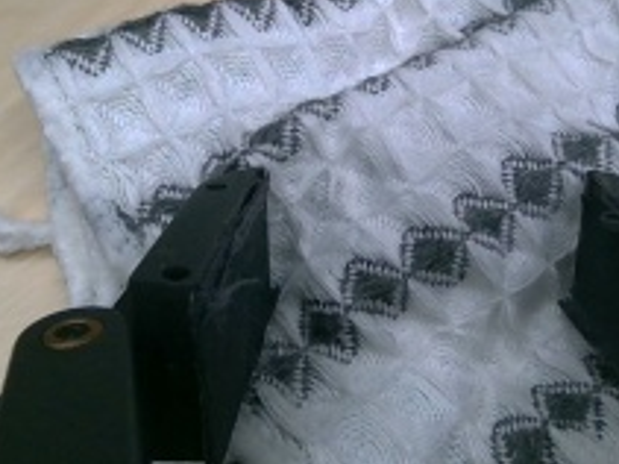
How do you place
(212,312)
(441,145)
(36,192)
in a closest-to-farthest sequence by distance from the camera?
(212,312), (441,145), (36,192)

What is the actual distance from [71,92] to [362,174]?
0.154 feet

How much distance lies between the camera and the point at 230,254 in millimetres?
76

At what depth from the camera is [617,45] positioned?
0.340ft

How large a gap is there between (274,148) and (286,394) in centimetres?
3.6

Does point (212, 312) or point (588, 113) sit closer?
point (212, 312)

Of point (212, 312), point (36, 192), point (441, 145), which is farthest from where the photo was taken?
point (36, 192)

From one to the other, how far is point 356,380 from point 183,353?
27 millimetres

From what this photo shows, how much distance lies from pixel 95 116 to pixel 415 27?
0.189ft

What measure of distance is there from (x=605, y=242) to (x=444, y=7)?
0.187 feet

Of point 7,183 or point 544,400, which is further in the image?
point 7,183

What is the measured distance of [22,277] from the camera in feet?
0.39

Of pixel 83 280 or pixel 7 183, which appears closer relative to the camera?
pixel 83 280

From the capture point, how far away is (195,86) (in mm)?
103

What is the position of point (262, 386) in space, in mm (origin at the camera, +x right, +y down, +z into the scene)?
(-6, 20, 86)

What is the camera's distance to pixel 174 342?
2.68 inches

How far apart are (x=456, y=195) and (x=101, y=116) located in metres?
0.06

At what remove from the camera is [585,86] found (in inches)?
3.93

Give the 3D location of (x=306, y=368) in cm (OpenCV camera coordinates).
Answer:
(0.0, 1.8, 8.7)

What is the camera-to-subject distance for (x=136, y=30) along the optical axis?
10.5 cm

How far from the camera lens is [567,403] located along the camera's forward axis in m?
0.08

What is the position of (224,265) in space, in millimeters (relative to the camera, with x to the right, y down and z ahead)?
(-9, 4, 74)

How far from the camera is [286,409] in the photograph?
85 mm
